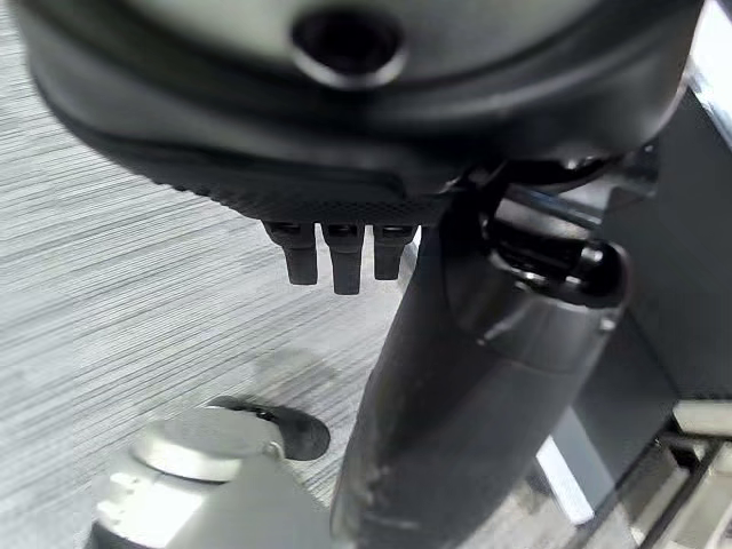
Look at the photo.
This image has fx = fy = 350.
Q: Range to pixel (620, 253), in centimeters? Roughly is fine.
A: 6cm
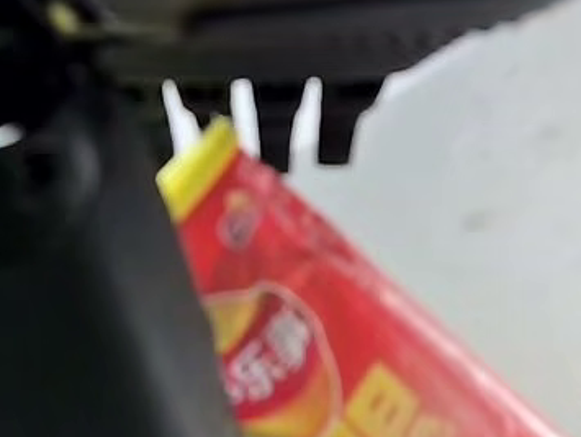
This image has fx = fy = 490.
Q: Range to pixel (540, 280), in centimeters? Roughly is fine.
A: 33cm
